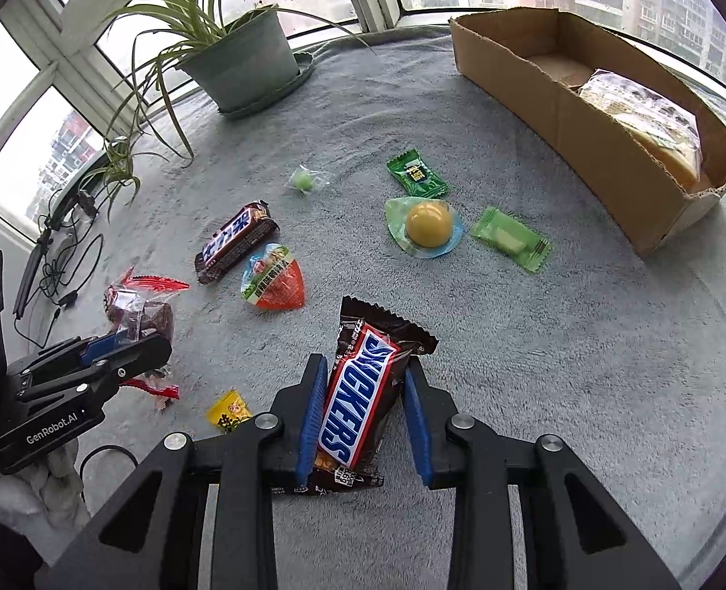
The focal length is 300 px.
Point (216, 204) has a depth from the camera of 10.2 inches.
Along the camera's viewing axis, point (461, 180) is 7.3 inches out.
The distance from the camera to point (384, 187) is 8.0 inches.
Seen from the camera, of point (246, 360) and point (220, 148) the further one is point (220, 148).
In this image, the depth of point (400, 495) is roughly 5.0 inches.
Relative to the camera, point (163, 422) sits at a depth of 7.3 inches.
